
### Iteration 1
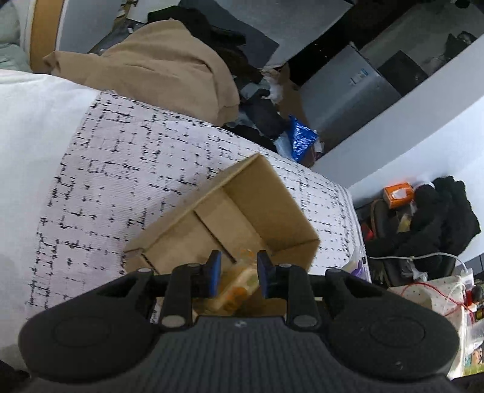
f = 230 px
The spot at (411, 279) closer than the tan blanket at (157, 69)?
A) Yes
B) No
B) No
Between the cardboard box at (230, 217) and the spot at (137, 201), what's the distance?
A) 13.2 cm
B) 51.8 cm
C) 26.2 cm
A) 13.2 cm
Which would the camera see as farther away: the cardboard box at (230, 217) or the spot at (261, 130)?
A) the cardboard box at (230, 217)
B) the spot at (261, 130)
B) the spot at (261, 130)
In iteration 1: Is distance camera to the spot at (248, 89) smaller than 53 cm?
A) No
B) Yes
A) No
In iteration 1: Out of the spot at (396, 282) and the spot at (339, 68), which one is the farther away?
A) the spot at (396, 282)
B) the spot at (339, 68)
B) the spot at (339, 68)

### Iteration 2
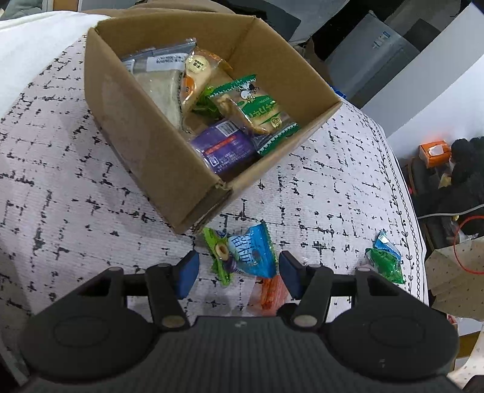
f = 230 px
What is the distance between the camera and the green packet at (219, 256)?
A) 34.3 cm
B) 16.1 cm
B) 16.1 cm
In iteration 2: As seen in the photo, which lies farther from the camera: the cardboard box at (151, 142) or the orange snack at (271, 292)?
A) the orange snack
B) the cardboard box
A) the orange snack
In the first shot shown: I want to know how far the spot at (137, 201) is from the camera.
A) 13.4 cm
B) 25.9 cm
B) 25.9 cm
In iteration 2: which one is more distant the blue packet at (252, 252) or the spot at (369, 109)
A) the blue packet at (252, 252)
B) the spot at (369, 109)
B) the spot at (369, 109)
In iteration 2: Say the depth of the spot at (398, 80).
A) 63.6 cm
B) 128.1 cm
A) 63.6 cm
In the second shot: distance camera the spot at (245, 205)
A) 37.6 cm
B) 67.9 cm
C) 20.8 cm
C) 20.8 cm
